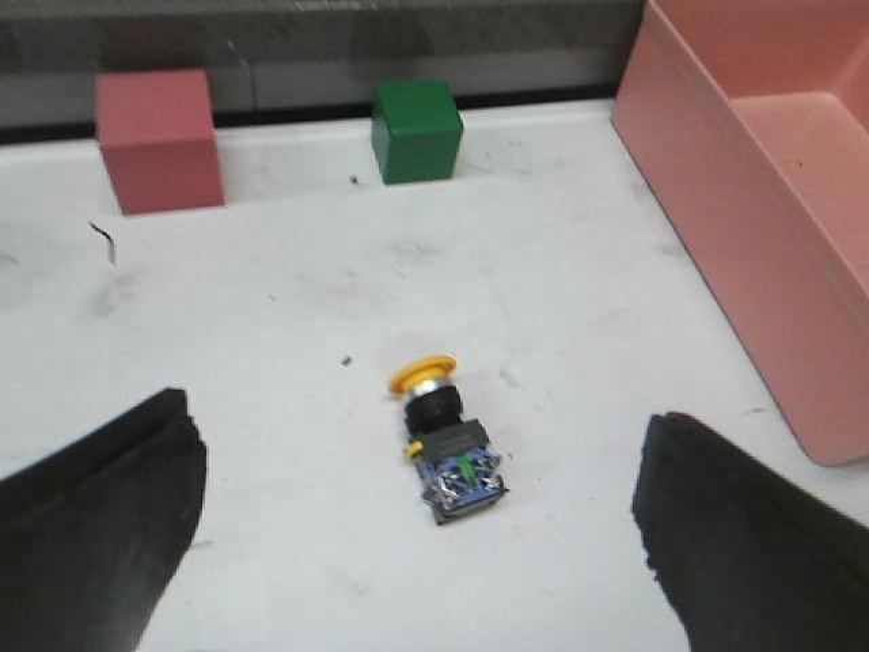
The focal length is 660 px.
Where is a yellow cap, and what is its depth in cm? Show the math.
Pixel: (429, 367)
Endpoints: (389, 385), (454, 359)
Span in the image = √((454 − 389)² + (385 − 359)²) = 70 px
True span ≈ 3.6 cm
Distance = focal length × true span ÷ span in the image = 660 × 3.6 ÷ 70 = 33.9 cm
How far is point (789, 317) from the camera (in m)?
0.369
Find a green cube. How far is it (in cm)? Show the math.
Pixel: (417, 128)
Endpoints: (415, 81), (419, 181)
Span in the image = √((419 − 415)² + (181 − 81)²) = 100 px
True span ≈ 6.4 cm
Distance = focal length × true span ÷ span in the image = 660 × 6.4 ÷ 100 = 42.2 cm
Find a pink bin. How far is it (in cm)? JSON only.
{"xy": [755, 152], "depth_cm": 37.0}
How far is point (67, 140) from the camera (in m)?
0.435
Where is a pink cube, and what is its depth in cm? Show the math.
Pixel: (155, 128)
Endpoints: (149, 73), (165, 209)
Span in the image = √((165 − 149)² + (209 − 73)²) = 137 px
True span ≈ 7.8 cm
Distance = focal length × true span ÷ span in the image = 660 × 7.8 ÷ 137 = 37.6 cm
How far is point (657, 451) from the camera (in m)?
0.097
